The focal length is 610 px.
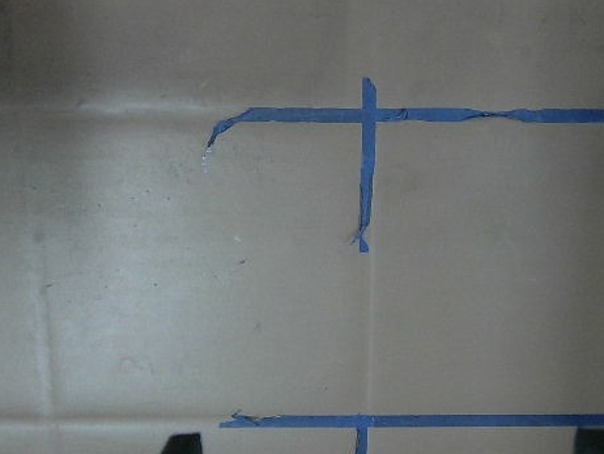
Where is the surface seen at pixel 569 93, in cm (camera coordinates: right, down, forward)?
(19.5, -9.7, 43.2)

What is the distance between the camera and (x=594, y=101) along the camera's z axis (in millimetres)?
432

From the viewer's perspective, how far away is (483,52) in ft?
1.408

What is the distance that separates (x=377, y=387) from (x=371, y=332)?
0.151 feet

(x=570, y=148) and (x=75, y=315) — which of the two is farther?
(x=75, y=315)

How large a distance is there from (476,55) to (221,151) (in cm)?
19.7

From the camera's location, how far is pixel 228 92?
442mm

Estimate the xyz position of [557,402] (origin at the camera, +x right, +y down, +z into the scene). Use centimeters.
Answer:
(20.5, 14.1, 47.7)

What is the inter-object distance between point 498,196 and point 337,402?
204mm

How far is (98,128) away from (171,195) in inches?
2.76

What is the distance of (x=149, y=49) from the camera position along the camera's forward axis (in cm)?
43.9

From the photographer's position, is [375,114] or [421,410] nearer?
[375,114]

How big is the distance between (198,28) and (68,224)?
174 millimetres

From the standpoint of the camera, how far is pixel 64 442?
0.499 metres

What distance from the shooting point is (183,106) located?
44.5 cm

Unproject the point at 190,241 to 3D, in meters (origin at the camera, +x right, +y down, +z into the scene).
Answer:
(-0.084, 0.011, 0.464)

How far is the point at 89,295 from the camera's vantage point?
0.475m

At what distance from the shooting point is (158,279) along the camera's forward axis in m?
0.470

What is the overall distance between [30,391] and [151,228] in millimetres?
165

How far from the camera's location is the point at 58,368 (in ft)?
1.598

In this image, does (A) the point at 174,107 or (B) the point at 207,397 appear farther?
(B) the point at 207,397
